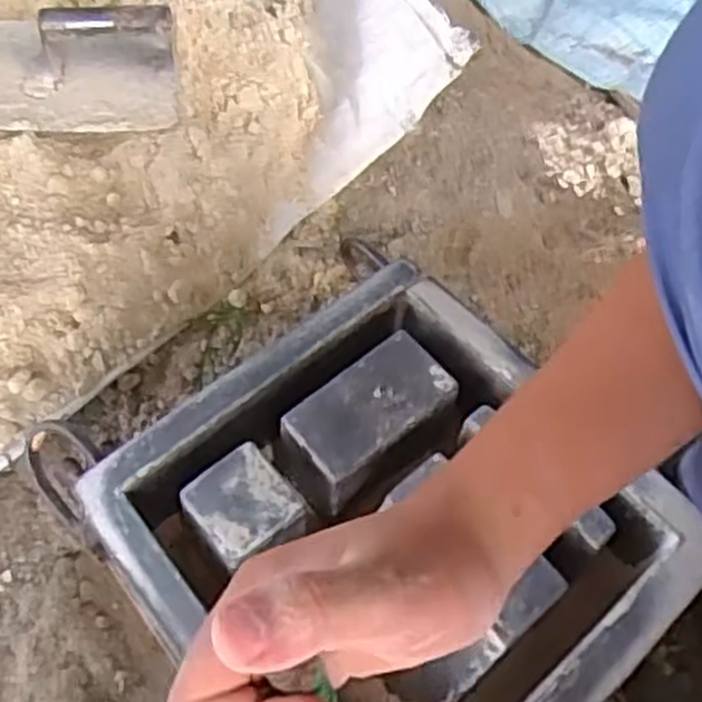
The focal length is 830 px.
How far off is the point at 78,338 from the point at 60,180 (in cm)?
14.2

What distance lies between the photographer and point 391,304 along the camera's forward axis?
51.6 centimetres

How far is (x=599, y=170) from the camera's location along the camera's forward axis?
75.9 cm

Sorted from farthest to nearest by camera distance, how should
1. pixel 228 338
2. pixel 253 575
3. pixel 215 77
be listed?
pixel 215 77 → pixel 228 338 → pixel 253 575

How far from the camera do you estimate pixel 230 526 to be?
0.435 metres

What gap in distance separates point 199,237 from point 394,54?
277 mm

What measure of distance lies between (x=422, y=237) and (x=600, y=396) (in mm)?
375

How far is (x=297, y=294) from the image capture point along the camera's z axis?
643mm

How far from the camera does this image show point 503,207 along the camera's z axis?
0.728 m

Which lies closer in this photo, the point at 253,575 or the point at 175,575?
the point at 253,575

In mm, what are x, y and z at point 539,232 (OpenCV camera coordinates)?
(161, -103, 715)

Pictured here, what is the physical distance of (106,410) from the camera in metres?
0.587

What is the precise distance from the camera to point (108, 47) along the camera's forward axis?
27.16 inches

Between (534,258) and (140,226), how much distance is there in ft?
1.063

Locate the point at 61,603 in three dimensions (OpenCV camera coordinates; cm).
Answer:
(-17.5, 15.0, 52.0)

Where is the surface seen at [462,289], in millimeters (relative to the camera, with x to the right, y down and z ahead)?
(90, -51, 677)

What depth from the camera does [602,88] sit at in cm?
82.1

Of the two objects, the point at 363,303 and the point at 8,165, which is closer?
the point at 363,303

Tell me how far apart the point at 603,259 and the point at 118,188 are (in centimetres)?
40.5

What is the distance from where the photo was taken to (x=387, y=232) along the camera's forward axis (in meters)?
0.697

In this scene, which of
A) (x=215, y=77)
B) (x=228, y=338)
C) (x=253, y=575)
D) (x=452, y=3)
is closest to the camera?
(x=253, y=575)

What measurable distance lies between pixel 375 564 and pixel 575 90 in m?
0.671

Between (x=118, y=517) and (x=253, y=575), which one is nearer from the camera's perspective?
(x=253, y=575)
